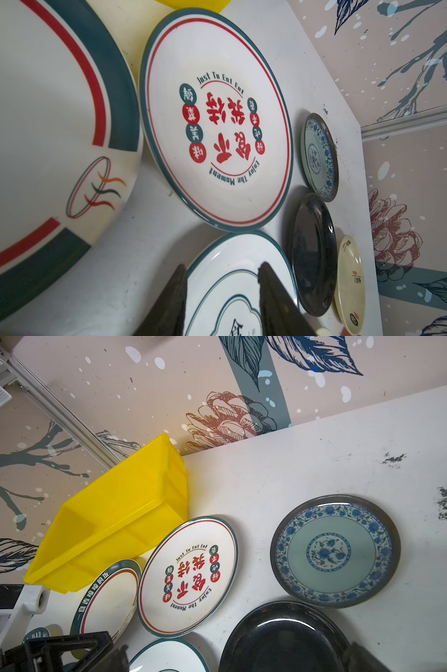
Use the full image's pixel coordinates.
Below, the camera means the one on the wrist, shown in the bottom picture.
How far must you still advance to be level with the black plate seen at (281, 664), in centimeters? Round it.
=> 9
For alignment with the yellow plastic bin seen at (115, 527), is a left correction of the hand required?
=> Yes
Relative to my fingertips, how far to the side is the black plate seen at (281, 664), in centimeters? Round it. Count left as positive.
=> -4
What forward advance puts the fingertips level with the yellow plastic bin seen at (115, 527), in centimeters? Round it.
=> 31
